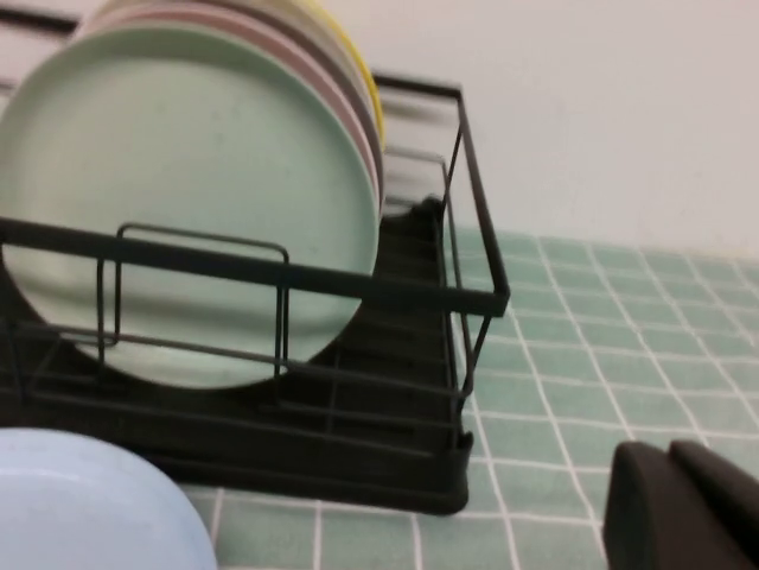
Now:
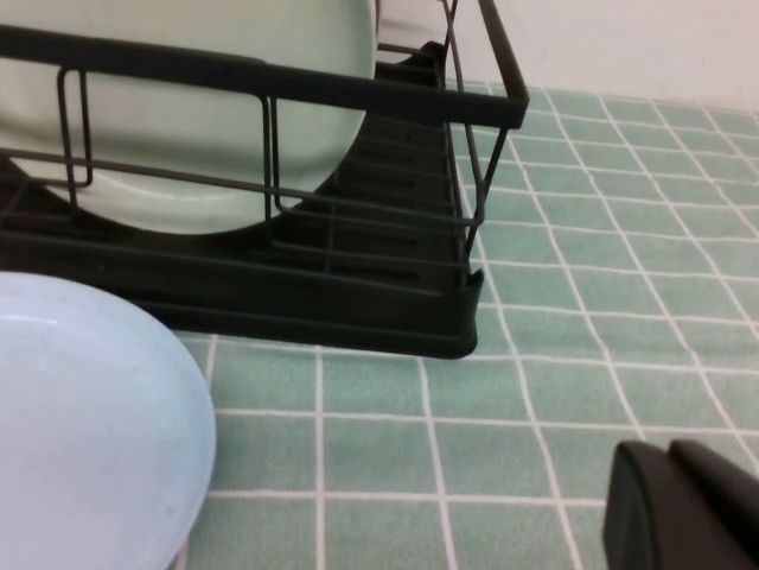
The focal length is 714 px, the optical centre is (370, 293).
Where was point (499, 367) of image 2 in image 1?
[489, 525]
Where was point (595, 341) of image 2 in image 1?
[580, 498]
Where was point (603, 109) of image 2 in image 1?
[590, 257]
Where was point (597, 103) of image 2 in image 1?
[585, 252]
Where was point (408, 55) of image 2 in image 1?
[410, 208]
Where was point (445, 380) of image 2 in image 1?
[437, 538]
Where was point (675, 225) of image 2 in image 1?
[657, 377]
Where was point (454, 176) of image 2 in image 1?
[449, 332]
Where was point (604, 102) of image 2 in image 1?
[592, 250]
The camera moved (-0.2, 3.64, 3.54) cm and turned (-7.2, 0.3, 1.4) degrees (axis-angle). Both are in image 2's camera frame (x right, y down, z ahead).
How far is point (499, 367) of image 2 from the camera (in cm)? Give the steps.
Match in image 1: (489, 525)
Lens distortion: small
Without the rotation = (489, 525) rotated by (7.2, -0.3, -1.4) degrees = (486, 426)
Disparity in y = 426 - 367 = 59 px
Pixels from centre = 426 - 293 = 133 px
Depth = (focal length · move down - pixels from centre · move ahead) / disparity = (714 · 3.64 - 133 · 3.54) / 59 = (2598.96 - 470.82) / 59 = 2128.14 / 59 = 36.1 cm
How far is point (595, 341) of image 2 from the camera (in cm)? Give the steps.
Match in image 1: (580, 498)
Lens distortion: small
Without the rotation = (580, 498) rotated by (7.2, -0.3, -1.4) degrees = (574, 399)
Disparity in y = 399 - 341 = 58 px
Pixels from centre = 399 - 293 = 106 px
Depth = (focal length · move down - pixels from centre · move ahead) / disparity = (714 · 3.64 - 106 · 3.54) / 58 = (2598.96 - 375.24) / 58 = 2223.72 / 58 = 38.3 cm
